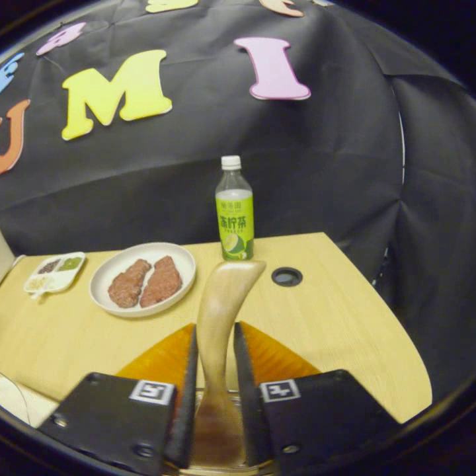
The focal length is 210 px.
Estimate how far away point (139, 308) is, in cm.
31.9
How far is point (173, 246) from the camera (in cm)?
45.7
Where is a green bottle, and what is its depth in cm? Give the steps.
Pixel: (234, 192)
Edge pixels: (217, 208), (253, 207)
Size in the image = sqrt((253 - 217)^2 + (208 - 207)^2) = 36 px
Physical size ≈ 6.1 cm
Distance = focal length * physical size / size in the image = 210 * 6.1 / 36 = 35.6 cm
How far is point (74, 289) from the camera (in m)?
0.384
